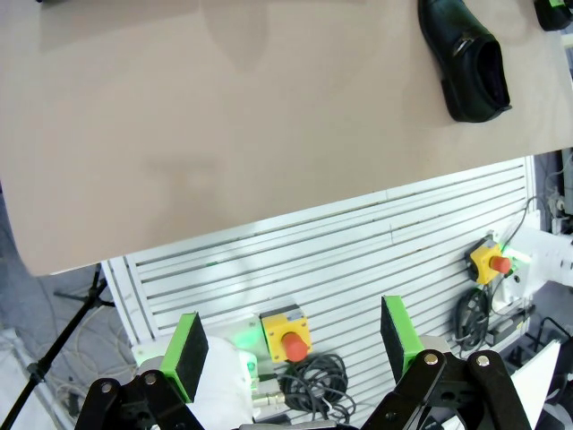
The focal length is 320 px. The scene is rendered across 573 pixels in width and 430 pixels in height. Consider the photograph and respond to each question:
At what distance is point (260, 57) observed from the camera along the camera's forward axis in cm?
37.2

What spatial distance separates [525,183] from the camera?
2.395ft

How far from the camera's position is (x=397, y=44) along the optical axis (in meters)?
0.420

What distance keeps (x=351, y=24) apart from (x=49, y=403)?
1.885m

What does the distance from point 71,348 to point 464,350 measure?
1518 mm

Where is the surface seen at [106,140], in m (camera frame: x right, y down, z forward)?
(-0.216, -0.094, 0.337)

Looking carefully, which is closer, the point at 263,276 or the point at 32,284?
the point at 263,276

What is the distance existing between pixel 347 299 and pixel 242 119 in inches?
15.95

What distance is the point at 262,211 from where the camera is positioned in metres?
0.404

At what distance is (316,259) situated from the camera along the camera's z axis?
58.7 cm

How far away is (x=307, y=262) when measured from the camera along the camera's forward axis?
0.583 metres

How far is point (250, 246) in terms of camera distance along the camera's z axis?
549 mm

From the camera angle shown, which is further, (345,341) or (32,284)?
(32,284)

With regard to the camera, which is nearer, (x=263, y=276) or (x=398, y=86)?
(x=398, y=86)

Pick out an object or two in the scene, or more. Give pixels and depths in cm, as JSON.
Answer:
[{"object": "slatted white panel", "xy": [358, 260], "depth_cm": 61.1}]

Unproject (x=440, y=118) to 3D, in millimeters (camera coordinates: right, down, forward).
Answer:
(236, -159, 458)

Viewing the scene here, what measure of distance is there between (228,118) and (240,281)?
29.0cm

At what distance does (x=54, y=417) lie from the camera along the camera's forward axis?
42.92 inches
